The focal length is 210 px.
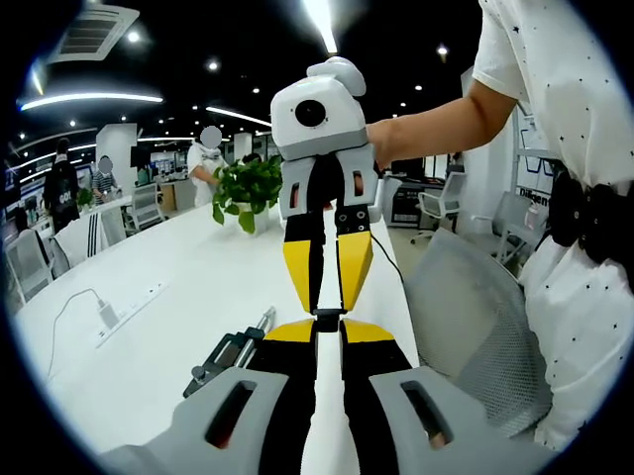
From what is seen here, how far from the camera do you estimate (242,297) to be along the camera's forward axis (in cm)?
41.8

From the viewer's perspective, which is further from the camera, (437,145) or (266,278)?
(266,278)

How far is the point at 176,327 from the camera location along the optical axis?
29.9 centimetres

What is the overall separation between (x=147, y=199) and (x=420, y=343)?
11.111ft

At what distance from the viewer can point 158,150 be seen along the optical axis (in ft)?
14.982

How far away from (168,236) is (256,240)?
1.474ft

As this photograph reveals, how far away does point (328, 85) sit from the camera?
0.405 ft

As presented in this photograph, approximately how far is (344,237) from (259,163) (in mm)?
718

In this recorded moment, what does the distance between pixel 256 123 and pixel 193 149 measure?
4.928 meters

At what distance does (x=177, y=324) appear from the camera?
0.307m

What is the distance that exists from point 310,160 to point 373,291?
0.362m

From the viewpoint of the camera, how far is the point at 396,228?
2.993 metres

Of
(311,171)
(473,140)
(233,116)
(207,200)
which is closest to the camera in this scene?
(311,171)

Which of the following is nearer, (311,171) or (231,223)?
(311,171)

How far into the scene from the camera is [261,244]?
691 mm

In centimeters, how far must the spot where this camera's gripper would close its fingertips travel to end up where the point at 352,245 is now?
5.3

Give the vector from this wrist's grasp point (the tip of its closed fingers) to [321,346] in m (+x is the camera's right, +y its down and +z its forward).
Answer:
(-0.008, 0.130, 0.188)

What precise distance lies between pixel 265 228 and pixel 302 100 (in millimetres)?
730

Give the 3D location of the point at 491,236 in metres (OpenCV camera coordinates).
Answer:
(1.773, 0.053, 1.696)

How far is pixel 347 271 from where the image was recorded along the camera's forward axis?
12.3 cm

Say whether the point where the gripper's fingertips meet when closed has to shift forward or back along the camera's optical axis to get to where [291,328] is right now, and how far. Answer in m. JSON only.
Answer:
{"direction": "back", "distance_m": 0.018}

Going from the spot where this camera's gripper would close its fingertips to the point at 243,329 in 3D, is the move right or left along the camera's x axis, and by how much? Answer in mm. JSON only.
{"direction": "left", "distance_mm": 150}

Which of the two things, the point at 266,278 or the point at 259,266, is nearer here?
the point at 266,278

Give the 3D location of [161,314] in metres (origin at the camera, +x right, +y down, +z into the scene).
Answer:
(-0.346, 0.178, 0.320)

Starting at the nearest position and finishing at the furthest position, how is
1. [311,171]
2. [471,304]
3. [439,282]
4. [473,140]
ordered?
[311,171] < [473,140] < [471,304] < [439,282]

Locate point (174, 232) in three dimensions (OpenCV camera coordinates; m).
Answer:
(-0.700, 0.005, 0.801)

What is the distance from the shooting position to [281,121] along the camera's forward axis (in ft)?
0.460
